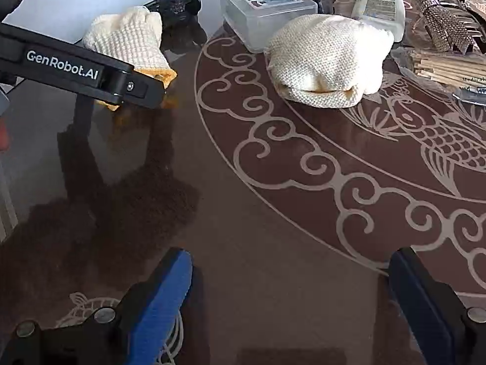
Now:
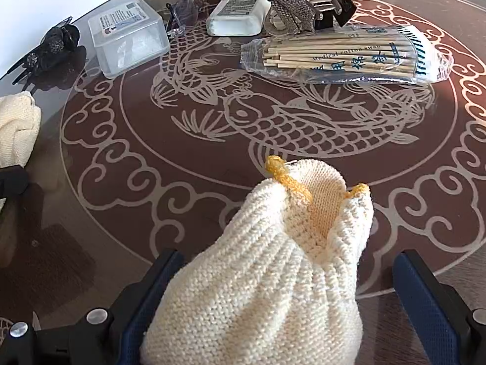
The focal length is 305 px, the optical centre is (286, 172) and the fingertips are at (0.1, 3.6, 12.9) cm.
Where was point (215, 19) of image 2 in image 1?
[362, 17]
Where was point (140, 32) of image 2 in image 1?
[295, 13]
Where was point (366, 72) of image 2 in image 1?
out of view
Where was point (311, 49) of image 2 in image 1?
[460, 70]
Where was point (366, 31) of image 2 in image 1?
out of view
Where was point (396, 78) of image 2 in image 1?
out of view
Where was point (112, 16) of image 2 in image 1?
out of view
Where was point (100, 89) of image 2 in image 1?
[240, 61]
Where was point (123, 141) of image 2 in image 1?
[286, 120]
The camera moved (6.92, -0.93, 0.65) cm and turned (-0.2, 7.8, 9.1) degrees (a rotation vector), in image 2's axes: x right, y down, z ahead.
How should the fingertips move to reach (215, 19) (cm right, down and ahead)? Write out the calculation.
In image 1: (362, 17)
Lens distortion: too large to triangulate
Depth by eye ≈ 22.2 cm
Right of the camera ≈ -5.8 cm
Down from the camera ≈ -12.5 cm
From the fingertips = (right, down, depth) − fingertips = (-5.8, -12.5, 22.2) − (0.1, 3.6, 12.9) = (-5.9, -16.1, 9.3) cm
If I closed now, would that point be between the fingertips? no
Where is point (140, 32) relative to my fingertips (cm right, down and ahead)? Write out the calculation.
In image 1: (295, 13)
Lens distortion: too large to triangulate
Depth by eye ≈ 19.3 cm
Right of the camera ≈ -11.0 cm
Down from the camera ≈ -10.5 cm
From the fingertips = (right, down, depth) − fingertips = (-11.0, -10.5, 19.3) − (0.1, 3.6, 12.9) = (-11.1, -14.1, 6.4) cm
If I closed now, would that point be between the fingertips? no
